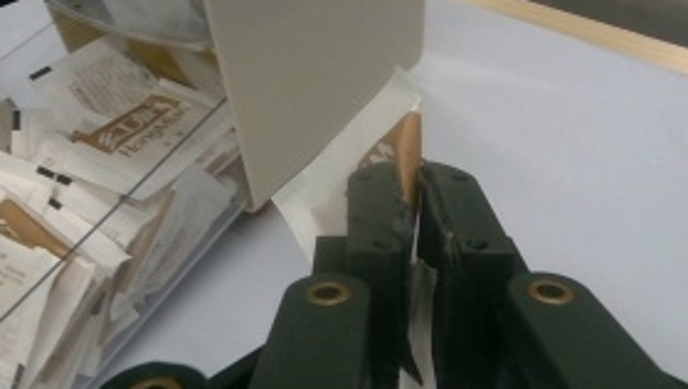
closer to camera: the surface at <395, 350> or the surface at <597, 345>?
Depth-wise, of the surface at <395, 350> and the surface at <597, 345>, the nearer is the surface at <597, 345>.
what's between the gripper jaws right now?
The gripper is holding a white and brown paper packet.
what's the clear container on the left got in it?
It has a pile of small printed packets in it.
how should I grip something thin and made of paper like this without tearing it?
Pinch it gently, don't yank.
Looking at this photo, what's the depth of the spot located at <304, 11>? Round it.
The z-distance from the camera to the spot located at <304, 11> is 9in.
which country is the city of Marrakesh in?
Morocco
